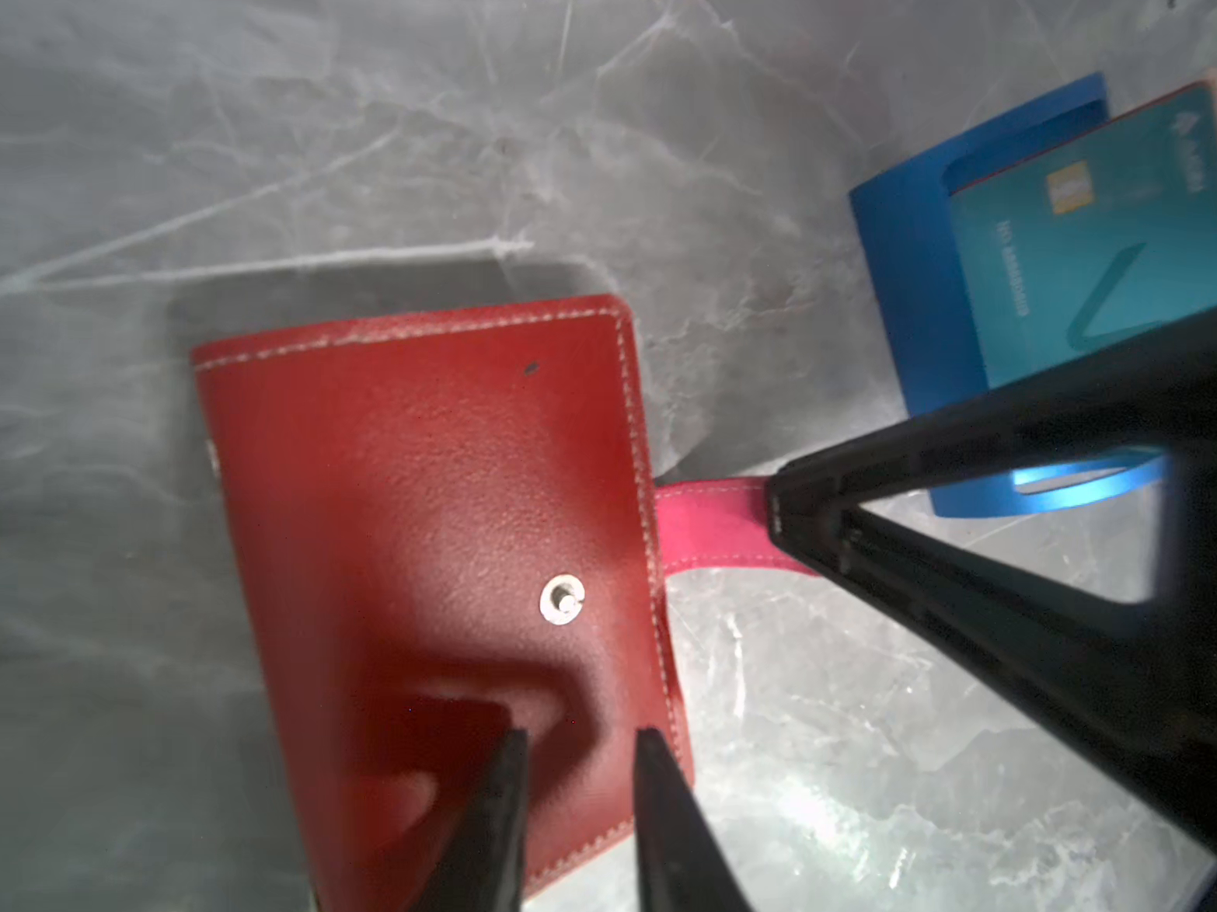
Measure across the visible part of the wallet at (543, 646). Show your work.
Physical size ~ 9.9 cm
Edge pixels: (465, 309), (593, 859)
Size in pixels = sqrt((593 - 465)**2 + (859 - 309)**2) = 565 px
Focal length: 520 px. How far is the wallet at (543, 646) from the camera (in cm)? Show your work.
Depth = focal length * physical size / size in pixels = 520 * 9.9 / 565 = 9.1 cm
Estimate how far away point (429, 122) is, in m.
0.108
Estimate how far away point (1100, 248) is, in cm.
14.0
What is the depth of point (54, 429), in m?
0.083
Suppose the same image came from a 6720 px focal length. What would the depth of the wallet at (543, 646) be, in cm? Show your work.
Depth = focal length * physical size / size in pixels = 6720 * 9.9 / 565 = 117.7 cm
